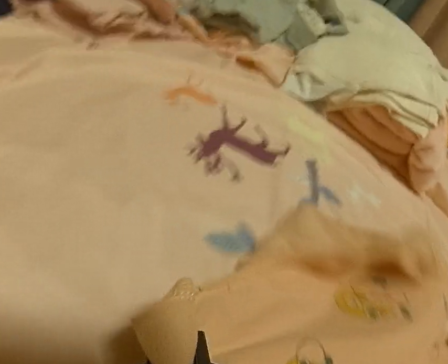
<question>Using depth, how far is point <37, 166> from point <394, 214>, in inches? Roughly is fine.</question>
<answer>~15 in</answer>
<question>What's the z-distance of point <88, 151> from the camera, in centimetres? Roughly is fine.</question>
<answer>~20 cm</answer>
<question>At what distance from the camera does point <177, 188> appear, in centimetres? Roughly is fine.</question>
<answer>~22 cm</answer>
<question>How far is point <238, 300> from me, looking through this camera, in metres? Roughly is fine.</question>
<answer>~0.17 m</answer>
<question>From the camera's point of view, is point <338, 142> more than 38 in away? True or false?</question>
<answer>false</answer>
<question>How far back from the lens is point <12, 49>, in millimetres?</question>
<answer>~250 mm</answer>
